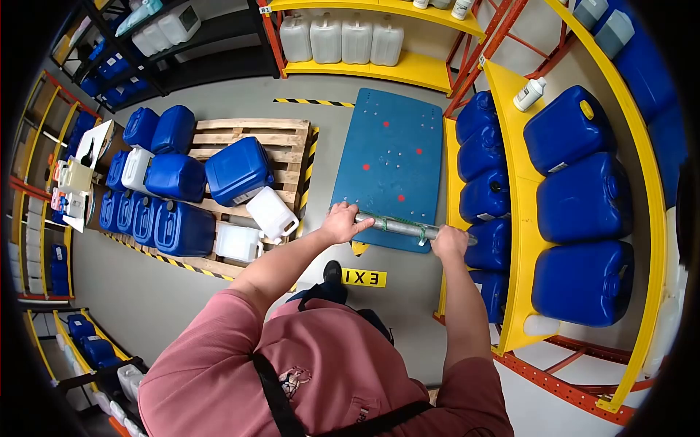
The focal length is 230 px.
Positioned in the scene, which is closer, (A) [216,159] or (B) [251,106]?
(A) [216,159]

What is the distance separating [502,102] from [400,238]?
0.966 metres

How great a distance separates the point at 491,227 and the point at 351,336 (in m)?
1.058

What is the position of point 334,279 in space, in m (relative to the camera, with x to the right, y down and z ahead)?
(-0.113, 0.398, 1.336)

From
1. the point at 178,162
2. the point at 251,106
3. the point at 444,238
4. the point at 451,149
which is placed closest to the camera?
the point at 444,238

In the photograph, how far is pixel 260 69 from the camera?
1.666 meters

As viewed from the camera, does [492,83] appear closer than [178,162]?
Yes

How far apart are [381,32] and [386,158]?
1007mm

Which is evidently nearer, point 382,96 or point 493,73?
point 493,73

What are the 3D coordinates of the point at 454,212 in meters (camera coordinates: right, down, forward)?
(0.672, -0.010, 1.389)

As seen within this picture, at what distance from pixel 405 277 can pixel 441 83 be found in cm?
161.4

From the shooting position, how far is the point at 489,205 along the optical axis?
1034 mm

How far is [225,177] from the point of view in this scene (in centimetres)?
109.8

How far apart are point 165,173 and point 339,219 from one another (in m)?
1.330

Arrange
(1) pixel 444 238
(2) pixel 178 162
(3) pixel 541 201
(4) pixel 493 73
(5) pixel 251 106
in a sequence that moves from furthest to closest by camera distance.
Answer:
(5) pixel 251 106
(2) pixel 178 162
(4) pixel 493 73
(3) pixel 541 201
(1) pixel 444 238

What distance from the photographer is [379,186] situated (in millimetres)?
1339

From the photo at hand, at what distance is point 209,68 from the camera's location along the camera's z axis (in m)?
1.757

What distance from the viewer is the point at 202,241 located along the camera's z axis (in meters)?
1.143

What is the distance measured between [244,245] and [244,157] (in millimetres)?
501

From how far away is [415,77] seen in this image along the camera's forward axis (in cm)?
161.1

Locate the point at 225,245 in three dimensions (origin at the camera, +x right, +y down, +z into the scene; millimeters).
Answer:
(-748, 186, 1159)

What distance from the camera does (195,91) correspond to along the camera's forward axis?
1788 mm

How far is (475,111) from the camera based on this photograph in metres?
1.169
